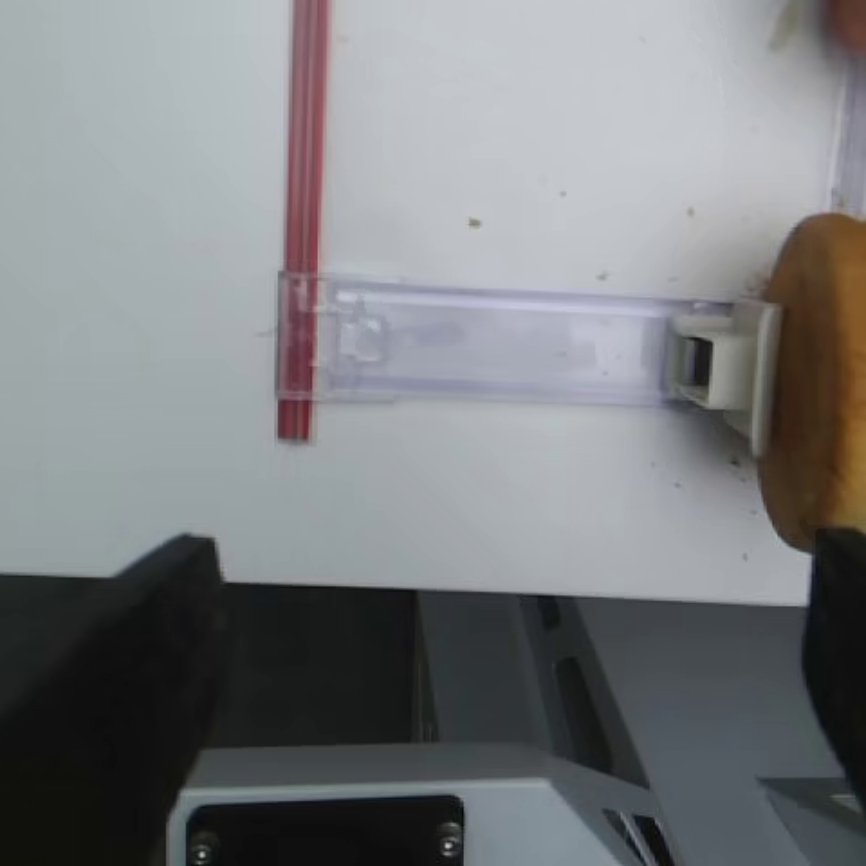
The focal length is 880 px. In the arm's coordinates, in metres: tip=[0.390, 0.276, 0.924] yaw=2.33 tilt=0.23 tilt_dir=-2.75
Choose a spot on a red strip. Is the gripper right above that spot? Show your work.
Red strip: pixel (298, 332)
Spot straight below the gripper: (467, 398)
Error right in the picture ≈ -0.051 m
Error up in the picture ≈ 0.021 m
Picture right, in the arm's axes = (cos(yaw), sin(yaw)) = (cos(2.33), sin(2.33)) = (-0.688, 0.725)
Picture up, in the arm's axes = (-sin(yaw), cos(yaw)) = (-0.725, -0.688)
Move = error right · picture right + error up · picture up = -0.051 · (-0.688, 0.725) + 0.021 · (-0.725, -0.688) = (0.020, -0.051) m
New position = tip + move = (0.390, 0.276) + (0.020, -0.051) = (0.410, 0.225) m
Length of the move = √(0.020² + (-0.051)²) = 0.055 m
Lined up (within 0.02 m)? 0.055 ≥ 0.02, so no
